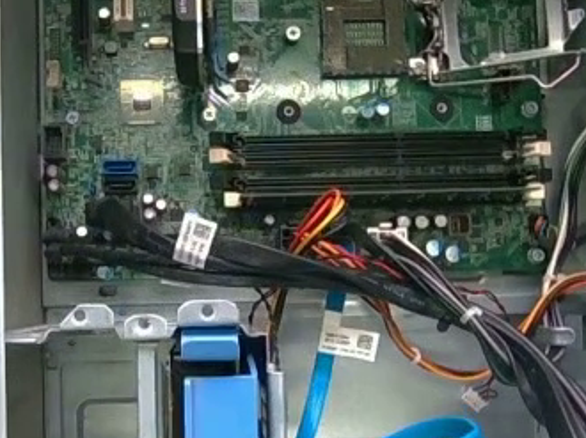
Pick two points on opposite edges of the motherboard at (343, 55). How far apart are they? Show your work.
True size ~ 23.5 cm
Edges: (45, 54), (546, 57)
Size in the image = sqrt((546 - 45)**2 + (57 - 54)**2) = 501 px
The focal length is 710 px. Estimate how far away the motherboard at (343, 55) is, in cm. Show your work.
Depth = focal length * true size / size in the image = 710 * 23.5 / 501 = 33.3 cm
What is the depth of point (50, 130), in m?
0.34
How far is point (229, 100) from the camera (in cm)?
34.2
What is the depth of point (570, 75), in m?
0.34
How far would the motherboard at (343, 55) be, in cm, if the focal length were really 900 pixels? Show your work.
Depth = focal length * true size / size in the image = 900 * 23.5 / 501 = 42.2 cm
